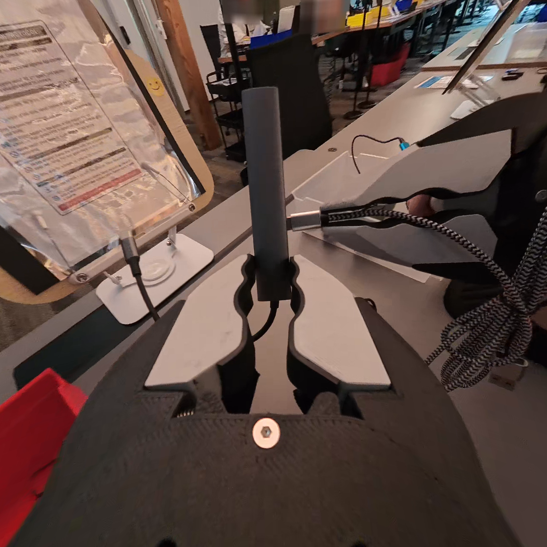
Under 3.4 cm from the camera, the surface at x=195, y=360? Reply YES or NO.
NO.
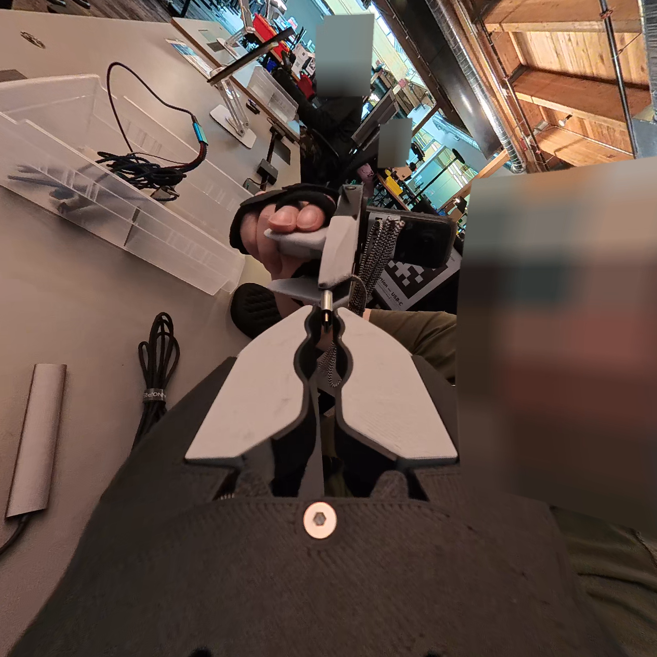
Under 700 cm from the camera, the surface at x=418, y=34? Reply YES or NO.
YES.
